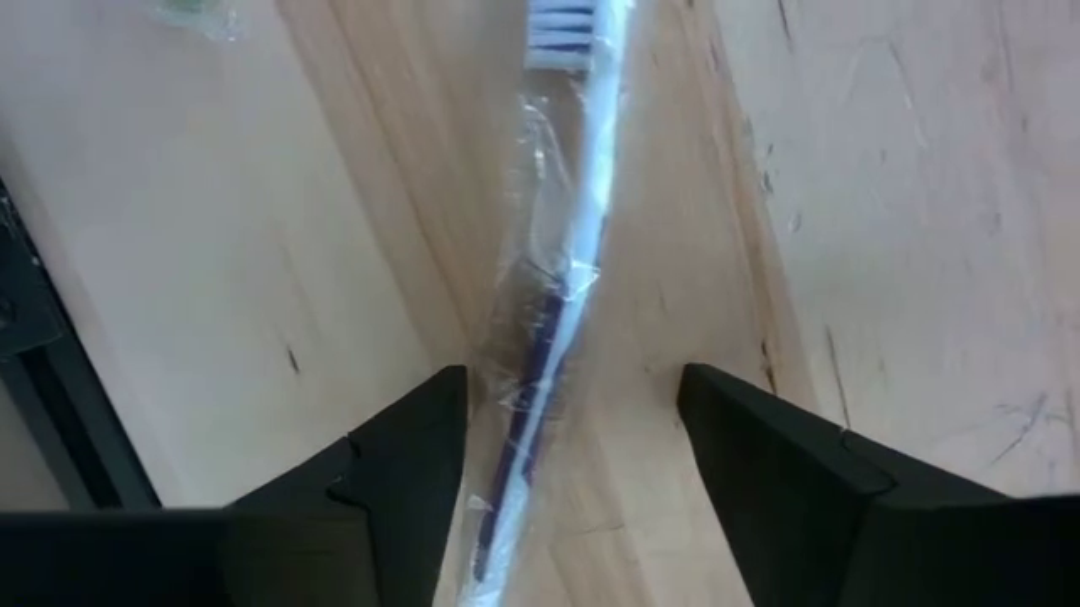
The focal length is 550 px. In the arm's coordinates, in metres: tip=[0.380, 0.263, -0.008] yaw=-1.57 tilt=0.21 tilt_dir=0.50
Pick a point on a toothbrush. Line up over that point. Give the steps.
Toothbrush: at (576, 48)
Spot straight below the gripper: (589, 391)
Error right in the picture ≈ -0.003 m
Error up in the picture ≈ 0.062 m
Picture right, in the arm's axes = (cos(yaw), sin(yaw)) = (cos(-1.57), sin(-1.57)) = (0.001, -1.000)
Picture up, in the arm's axes = (-sin(yaw), cos(yaw)) = (1.000, 0.001)
Move = error right · picture right + error up · picture up = -0.003 · (0.001, -1.000) + 0.062 · (1.000, 0.001) = (0.062, 0.003) m
Target = tip + move = (0.380, 0.263) + (0.062, 0.003) = (0.442, 0.266) m
Distance to move = √(0.062² + 0.003²) = 0.062 m
Lined up to begin with (within 0.02 m)? 0.062 ≥ 0.02, so no
